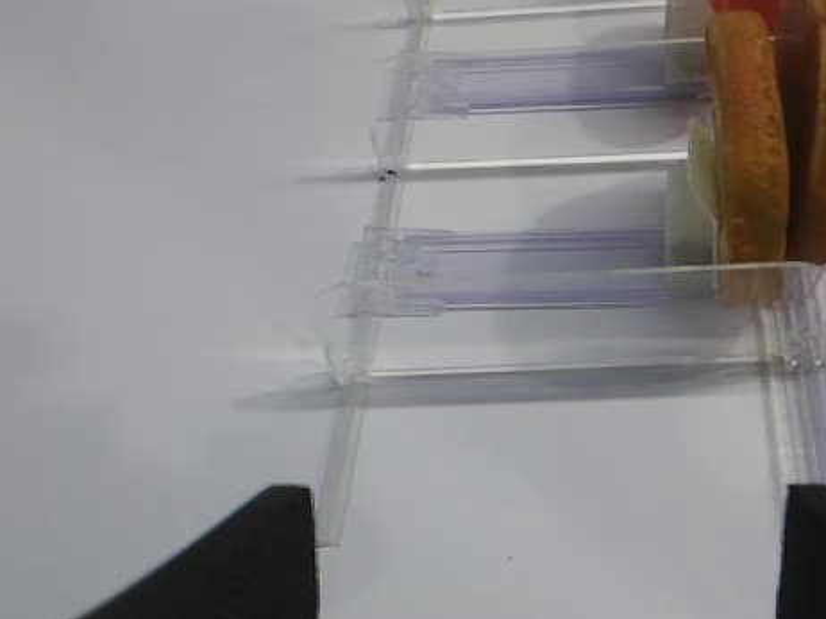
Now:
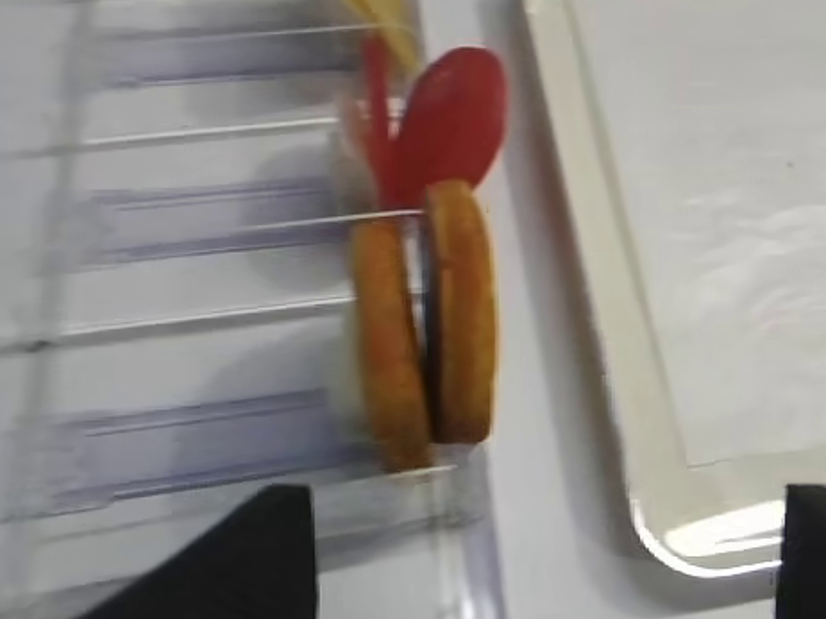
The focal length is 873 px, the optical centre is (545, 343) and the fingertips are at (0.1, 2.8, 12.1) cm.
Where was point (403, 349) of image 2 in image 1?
[769, 111]
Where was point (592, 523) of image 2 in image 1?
out of view
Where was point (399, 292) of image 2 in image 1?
[767, 54]
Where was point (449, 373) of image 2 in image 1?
[822, 140]
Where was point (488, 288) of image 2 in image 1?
out of view
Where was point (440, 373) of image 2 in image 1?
[812, 140]
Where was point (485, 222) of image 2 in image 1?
out of view
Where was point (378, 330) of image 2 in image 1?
[741, 89]
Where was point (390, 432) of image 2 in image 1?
[746, 206]
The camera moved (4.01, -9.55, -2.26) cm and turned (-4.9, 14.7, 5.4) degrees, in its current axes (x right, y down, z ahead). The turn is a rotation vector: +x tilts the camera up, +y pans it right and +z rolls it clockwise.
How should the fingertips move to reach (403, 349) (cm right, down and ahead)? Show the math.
In image 1: (769, 111)
Lens distortion: small
With the camera's turn undone = (769, 111) rotated by (4.9, -14.7, -5.4) degrees = (517, 27)
Disparity in y = 27 - 349 = -322 px
Pixels from centre = 27 - 343 = -316 px
Depth = (focal length * move down - pixels from centre * move ahead) / disparity = (873 * (-9.55) - (-316) * (-2.26)) / (-322) = (-8337.15 - 714.16) / (-322) = -9051.31 / (-322) = 28.1 cm
Right of the camera = (x - centre x) * depth / focal length = (403 - 545) * 28.1 / 873 = -4.6 cm
Down from the camera = (y - centre y) * depth / focal length = (349 - 343) * 28.1 / 873 = 0.2 cm
From the fingertips = (right, down, depth) - fingertips = (-4.6, 0.2, 28.1) - (0.1, 2.8, 12.1) = (-4.7, -2.6, 16.0) cm
Between the fingers? no
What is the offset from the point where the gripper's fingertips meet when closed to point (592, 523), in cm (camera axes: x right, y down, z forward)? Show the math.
In image 1: out of view, so can't triangulate
Depth: about 35.9 cm
Right of the camera = (x - centre x) * depth / focal length = (592 - 545) * 35.9 / 873 = 1.9 cm
Down from the camera = (y - centre y) * depth / focal length = (523 - 343) * 35.9 / 873 = 7.4 cm
From the fingertips = (right, down, depth) - fingertips = (1.9, 7.4, 35.9) - (0.1, 2.8, 12.1) = (1.8, 4.6, 23.8) cm
Between the fingers? no
